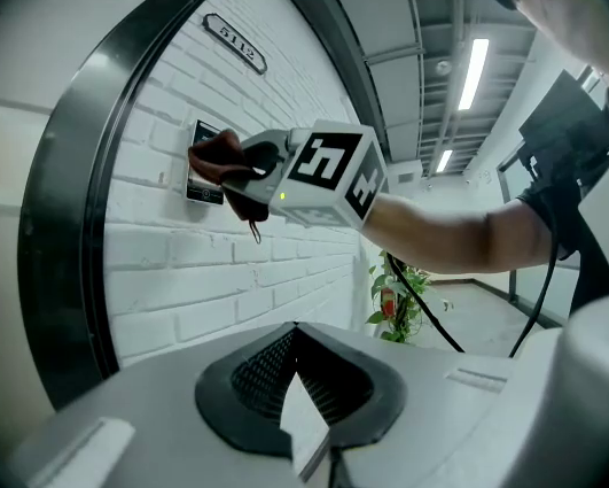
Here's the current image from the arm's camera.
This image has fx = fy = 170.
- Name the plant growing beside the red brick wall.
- The brick wall is white, not red, and the plant near it is a leafy green one I can't name for certain.
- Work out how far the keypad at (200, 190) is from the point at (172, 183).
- Approximately 49 mm.
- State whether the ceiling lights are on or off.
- On
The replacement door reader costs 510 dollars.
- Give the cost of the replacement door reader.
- 510 dollars
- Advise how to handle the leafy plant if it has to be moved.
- Lift it from its base, not the leaves
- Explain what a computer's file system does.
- It organises how files are stored, named and found on a storage drive.
